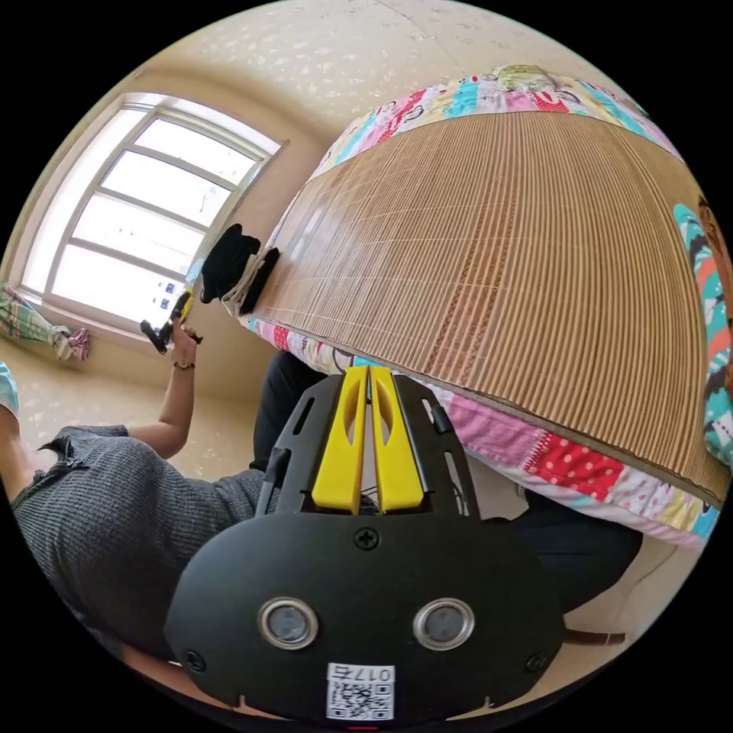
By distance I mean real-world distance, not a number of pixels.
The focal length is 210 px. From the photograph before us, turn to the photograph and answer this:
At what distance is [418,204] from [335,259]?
0.831 ft

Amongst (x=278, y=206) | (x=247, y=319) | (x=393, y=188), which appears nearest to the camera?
(x=393, y=188)

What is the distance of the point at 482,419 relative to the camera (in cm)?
23.1

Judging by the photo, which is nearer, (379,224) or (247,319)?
(379,224)

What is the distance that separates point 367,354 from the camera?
0.367m

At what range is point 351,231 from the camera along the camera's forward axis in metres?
0.500

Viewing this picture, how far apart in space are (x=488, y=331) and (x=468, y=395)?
0.283 ft

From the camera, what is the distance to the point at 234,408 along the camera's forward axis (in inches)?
61.48

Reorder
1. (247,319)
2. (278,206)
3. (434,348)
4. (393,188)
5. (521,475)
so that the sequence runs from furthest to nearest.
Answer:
(278,206) > (247,319) > (393,188) > (434,348) > (521,475)

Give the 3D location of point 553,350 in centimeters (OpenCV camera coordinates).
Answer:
(21.8, -2.7, 18.8)

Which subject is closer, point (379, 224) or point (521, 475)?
point (521, 475)

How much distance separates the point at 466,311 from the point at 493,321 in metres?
0.042

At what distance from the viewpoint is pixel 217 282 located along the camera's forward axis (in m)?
0.778

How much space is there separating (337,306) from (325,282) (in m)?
0.118

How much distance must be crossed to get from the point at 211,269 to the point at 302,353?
700 mm

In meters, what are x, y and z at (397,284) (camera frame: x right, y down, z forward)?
(0.058, -0.161, 0.360)

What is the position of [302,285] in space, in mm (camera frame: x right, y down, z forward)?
(-194, -277, 613)

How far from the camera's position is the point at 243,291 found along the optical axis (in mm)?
839

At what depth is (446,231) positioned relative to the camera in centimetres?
31.2

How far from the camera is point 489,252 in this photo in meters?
0.258

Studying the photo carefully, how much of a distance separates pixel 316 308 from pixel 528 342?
0.464m

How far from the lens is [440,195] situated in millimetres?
330

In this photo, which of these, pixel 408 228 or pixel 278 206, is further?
pixel 278 206
